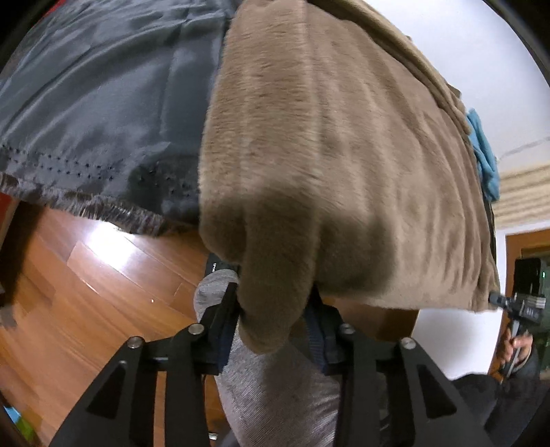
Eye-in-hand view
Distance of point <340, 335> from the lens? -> 7.2cm.
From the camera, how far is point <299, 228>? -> 7.1cm.
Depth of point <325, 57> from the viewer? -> 9.1cm.
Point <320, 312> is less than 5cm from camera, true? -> No.
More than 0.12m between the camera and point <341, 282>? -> No.
